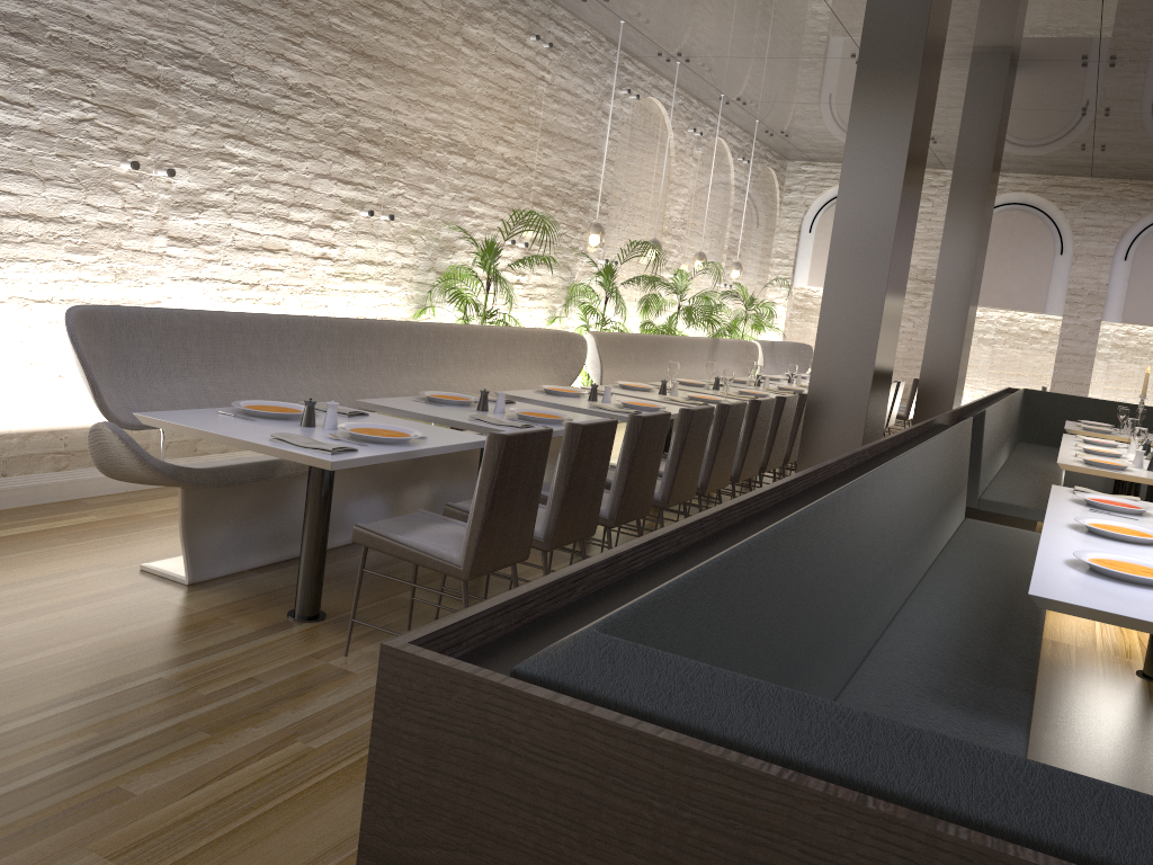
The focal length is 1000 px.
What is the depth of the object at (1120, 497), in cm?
467.4
